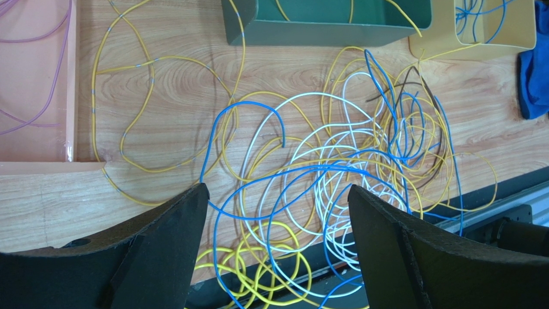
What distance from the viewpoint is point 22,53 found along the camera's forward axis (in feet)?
0.602

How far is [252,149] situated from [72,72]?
0.462 ft

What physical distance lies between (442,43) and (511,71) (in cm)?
25.5

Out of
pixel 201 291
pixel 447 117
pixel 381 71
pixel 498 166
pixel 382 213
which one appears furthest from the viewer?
pixel 498 166

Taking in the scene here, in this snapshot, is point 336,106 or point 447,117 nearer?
point 336,106

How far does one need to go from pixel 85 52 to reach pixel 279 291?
257 mm

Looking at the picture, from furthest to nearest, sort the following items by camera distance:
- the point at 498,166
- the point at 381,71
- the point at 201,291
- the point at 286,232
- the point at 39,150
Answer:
the point at 498,166
the point at 381,71
the point at 286,232
the point at 201,291
the point at 39,150

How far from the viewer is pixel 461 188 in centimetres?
39.9

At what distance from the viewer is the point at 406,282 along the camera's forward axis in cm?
8.0

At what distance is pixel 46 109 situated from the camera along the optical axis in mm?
189

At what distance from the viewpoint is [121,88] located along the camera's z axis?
21.1 cm

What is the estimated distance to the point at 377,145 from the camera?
31.1 cm

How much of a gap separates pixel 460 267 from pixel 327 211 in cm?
23.4

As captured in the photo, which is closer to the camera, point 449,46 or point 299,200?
point 299,200

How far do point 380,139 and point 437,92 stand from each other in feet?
0.446

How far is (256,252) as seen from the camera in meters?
0.258

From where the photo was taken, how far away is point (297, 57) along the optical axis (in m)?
0.276

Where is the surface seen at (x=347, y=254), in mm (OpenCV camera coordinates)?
(80, 110, 304)

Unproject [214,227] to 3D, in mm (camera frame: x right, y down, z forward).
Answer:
(-52, 63, 241)

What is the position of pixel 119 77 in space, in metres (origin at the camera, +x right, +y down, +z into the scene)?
(-0.115, -0.057, 0.210)

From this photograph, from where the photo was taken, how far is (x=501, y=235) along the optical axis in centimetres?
41.4

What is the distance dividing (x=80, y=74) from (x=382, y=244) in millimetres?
220

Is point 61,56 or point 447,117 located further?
point 447,117
